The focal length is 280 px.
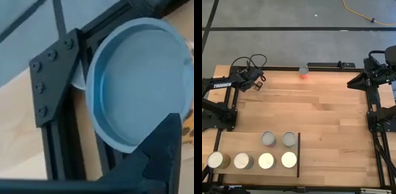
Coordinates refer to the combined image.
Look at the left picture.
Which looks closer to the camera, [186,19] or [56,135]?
[186,19]

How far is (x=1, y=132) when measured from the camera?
31.9 cm

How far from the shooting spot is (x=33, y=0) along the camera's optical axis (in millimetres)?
2019

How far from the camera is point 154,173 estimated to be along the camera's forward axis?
6.1cm

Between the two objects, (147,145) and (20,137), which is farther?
(20,137)

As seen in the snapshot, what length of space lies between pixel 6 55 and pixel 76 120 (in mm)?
2034

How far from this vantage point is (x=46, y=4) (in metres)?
1.90

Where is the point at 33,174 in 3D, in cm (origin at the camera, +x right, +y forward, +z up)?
(-5.3, 26.7, -6.7)

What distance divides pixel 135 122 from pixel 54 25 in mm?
1737

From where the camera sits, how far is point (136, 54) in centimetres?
14.1

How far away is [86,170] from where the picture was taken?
0.22m

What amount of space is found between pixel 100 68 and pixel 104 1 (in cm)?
142.5

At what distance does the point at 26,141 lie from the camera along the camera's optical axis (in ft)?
0.92

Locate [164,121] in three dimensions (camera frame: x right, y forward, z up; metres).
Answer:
(0.023, 0.094, -0.008)

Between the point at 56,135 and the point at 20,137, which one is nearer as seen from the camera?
the point at 56,135

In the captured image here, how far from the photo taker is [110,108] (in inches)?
5.96

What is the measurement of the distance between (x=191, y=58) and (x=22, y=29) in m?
2.08
